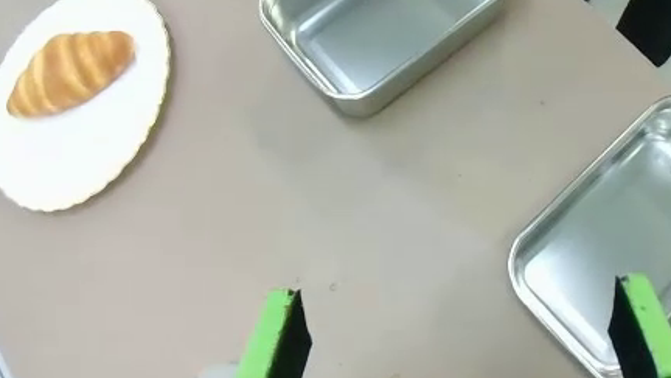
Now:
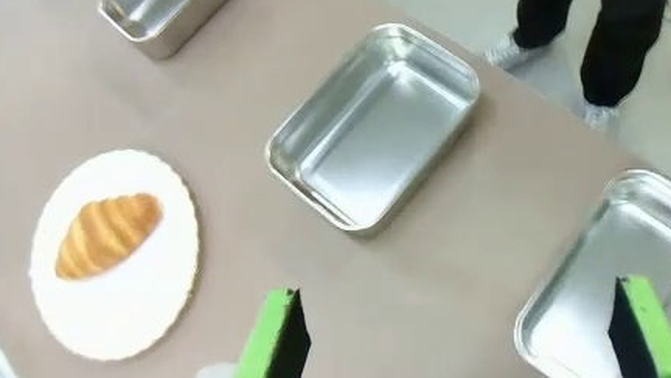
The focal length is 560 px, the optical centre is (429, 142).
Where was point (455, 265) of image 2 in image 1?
[453, 169]
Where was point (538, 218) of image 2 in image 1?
[558, 135]
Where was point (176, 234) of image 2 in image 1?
[144, 80]
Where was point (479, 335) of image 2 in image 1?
[464, 256]
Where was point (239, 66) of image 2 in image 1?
out of view
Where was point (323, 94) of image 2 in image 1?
out of view
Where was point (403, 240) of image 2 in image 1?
[397, 129]
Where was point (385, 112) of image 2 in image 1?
out of view
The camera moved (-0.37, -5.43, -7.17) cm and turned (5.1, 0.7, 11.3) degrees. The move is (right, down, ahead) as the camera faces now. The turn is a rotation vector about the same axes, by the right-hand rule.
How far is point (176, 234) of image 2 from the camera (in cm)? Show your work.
In image 1: (144, 80)
Lens distortion: too large to triangulate
Depth by eye: about 50.5 cm
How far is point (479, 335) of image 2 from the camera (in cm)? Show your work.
In image 1: (464, 256)
Lens distortion: too large to triangulate
Depth by eye: about 45.4 cm
